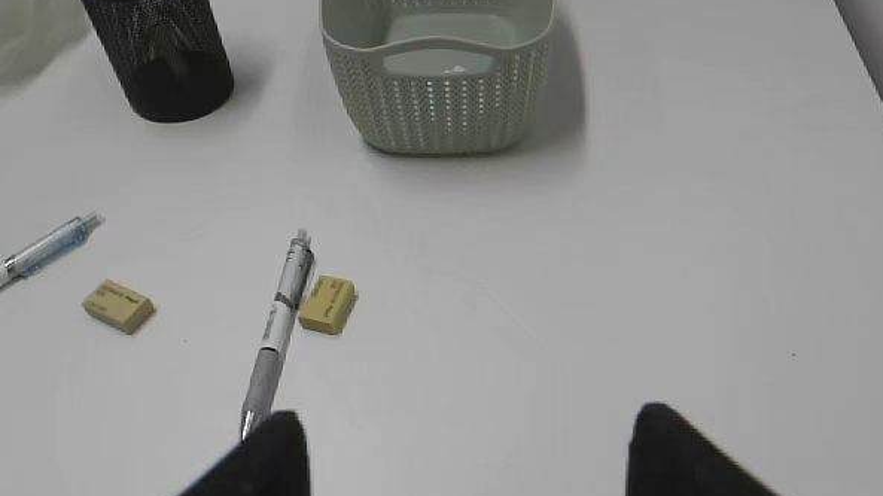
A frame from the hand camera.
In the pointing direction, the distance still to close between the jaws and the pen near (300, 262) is 12 inches.
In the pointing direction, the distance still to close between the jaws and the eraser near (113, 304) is 11 inches.
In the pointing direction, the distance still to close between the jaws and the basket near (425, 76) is 14 inches.
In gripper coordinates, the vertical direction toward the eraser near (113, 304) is down.
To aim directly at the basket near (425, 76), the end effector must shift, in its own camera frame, up.
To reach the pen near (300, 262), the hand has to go left.
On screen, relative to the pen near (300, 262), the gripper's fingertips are lower.
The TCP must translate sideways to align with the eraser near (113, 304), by 8 inches left.
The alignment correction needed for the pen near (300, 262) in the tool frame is 4 inches left and 3 inches down.
